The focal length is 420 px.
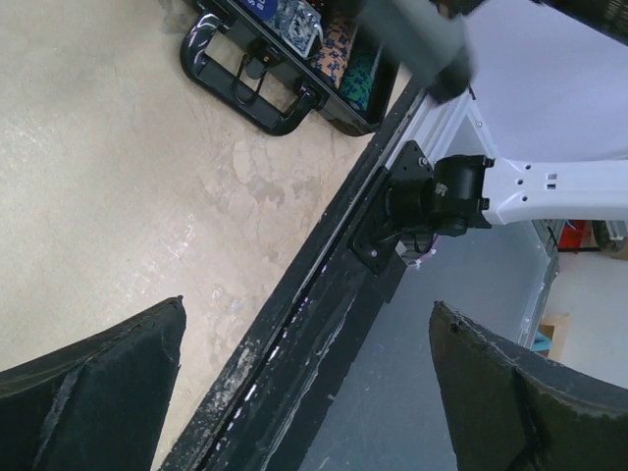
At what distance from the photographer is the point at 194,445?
0.398m

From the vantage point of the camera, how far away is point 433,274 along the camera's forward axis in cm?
64.5

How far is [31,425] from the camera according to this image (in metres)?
0.071

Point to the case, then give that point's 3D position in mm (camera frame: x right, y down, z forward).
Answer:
[300,39], at (-13, -205, 442)

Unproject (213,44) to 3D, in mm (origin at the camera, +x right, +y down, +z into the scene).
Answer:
(-96, -183, 408)

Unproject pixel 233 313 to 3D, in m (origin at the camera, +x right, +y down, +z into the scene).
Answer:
(-0.081, 0.078, 0.426)

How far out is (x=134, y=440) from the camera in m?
0.108

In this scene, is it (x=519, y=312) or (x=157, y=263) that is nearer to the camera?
(x=157, y=263)

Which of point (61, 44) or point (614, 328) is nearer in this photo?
point (61, 44)

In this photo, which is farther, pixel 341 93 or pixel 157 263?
pixel 341 93

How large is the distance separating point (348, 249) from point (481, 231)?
33.8 centimetres

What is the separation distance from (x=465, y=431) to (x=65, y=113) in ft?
1.157

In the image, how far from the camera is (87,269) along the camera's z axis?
0.340 m

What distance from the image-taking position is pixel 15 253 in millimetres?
309

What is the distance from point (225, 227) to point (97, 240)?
0.116 m

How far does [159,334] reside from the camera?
0.405 feet

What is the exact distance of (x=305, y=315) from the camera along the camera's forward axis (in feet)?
1.580

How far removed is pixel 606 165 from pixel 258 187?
34.0 cm
